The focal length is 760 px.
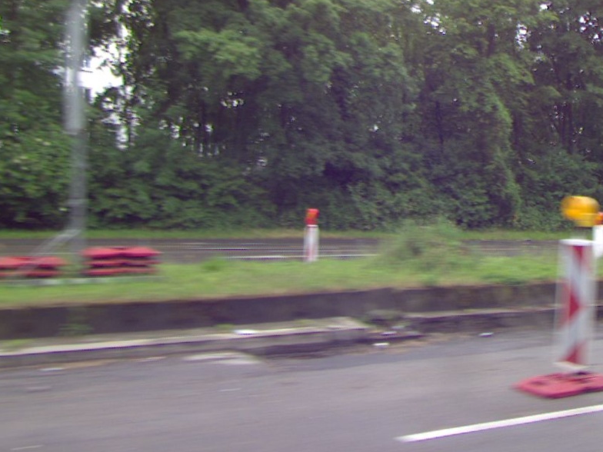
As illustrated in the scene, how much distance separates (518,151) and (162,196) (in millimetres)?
20500

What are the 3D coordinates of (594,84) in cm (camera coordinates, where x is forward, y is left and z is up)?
(3465, -1400, 651)

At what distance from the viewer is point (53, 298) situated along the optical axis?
27.3 ft

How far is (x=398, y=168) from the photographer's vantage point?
108 feet

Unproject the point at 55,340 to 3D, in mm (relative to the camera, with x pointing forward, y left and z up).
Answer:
(7892, 2399, -1085)

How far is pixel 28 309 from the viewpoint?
8.13 metres

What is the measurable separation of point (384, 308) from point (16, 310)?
14.0ft

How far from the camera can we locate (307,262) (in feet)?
39.8

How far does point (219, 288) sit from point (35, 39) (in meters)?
21.1

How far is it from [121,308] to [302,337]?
6.51 feet

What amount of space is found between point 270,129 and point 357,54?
5.12 meters

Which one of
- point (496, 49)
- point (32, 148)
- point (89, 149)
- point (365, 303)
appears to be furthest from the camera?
point (496, 49)

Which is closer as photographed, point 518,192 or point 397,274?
point 397,274

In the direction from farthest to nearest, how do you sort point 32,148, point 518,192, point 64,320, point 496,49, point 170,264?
point 518,192 > point 496,49 > point 32,148 > point 170,264 > point 64,320

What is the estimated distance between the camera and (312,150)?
1145 inches

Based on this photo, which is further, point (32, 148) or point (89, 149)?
point (89, 149)

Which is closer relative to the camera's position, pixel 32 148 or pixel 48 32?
pixel 32 148

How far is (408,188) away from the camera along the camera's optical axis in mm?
32846

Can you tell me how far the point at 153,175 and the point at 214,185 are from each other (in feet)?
7.25

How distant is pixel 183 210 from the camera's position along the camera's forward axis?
28.6 metres

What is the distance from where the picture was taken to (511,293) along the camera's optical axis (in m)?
10.7

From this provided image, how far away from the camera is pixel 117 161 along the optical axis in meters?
29.9

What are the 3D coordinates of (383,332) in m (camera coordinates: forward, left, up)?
(9.08, -1.00, -1.23)
